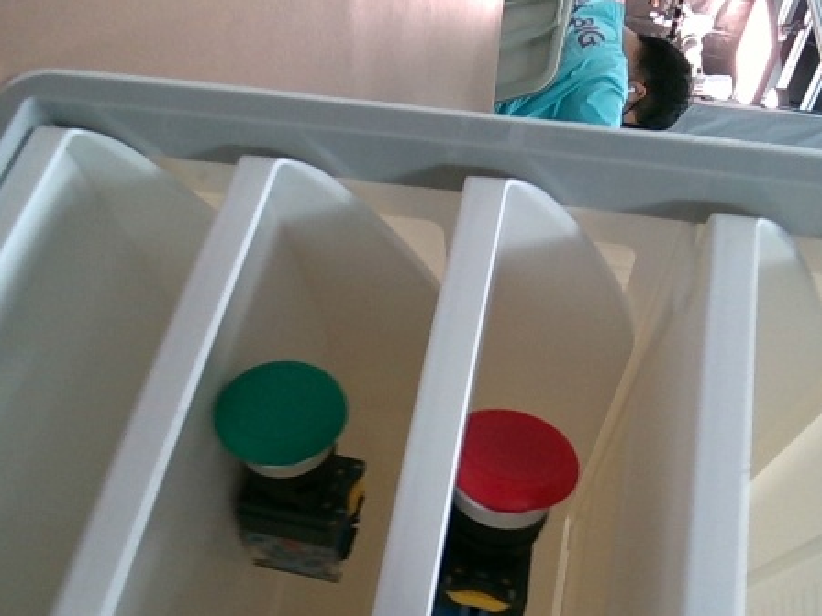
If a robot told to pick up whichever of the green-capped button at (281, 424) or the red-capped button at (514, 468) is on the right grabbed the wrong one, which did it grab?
The green-capped button
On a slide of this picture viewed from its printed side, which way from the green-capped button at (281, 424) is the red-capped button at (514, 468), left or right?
Right
